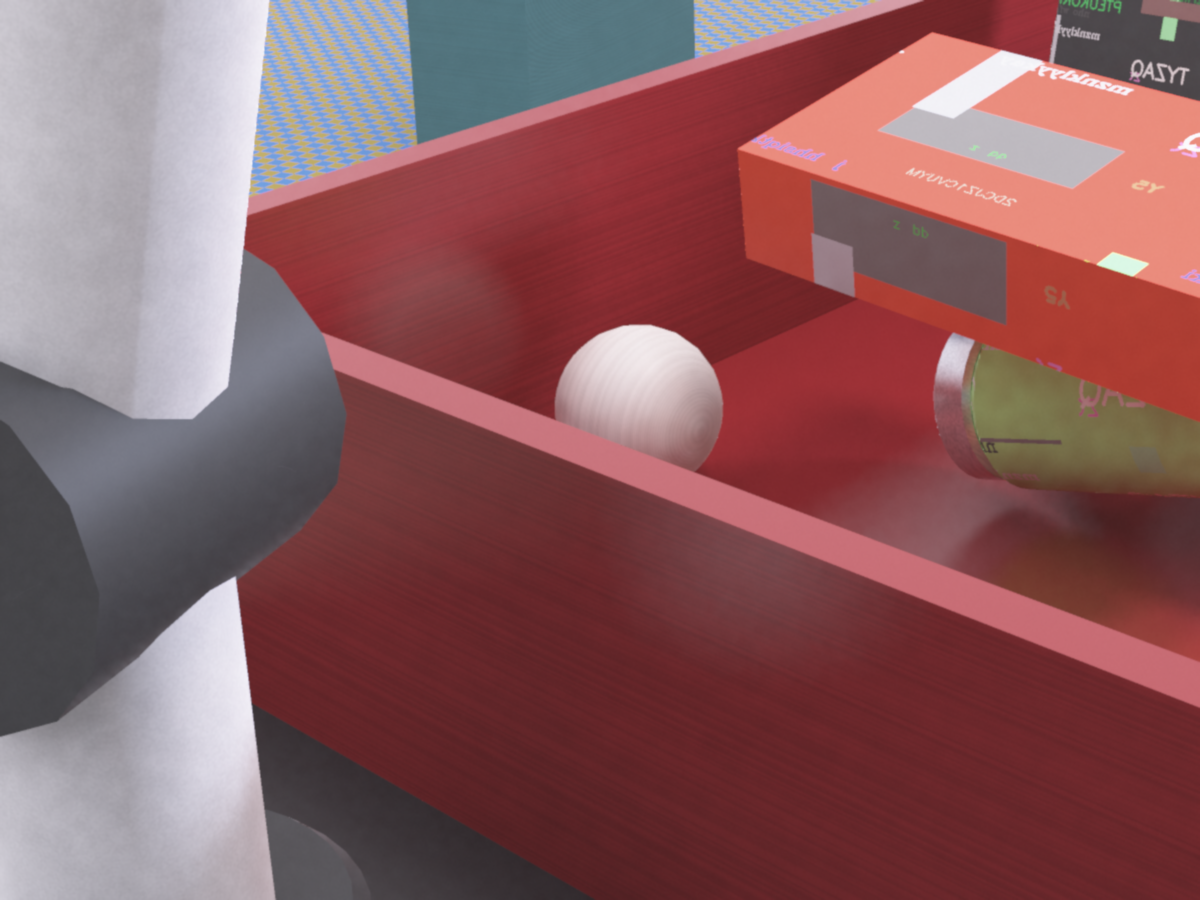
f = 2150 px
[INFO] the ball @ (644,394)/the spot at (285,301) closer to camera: the spot at (285,301)
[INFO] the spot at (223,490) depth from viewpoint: 411 millimeters
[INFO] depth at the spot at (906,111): 663 millimeters
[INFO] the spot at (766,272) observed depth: 842 millimeters
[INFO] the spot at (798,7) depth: 3968 millimeters
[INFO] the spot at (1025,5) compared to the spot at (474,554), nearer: the spot at (474,554)
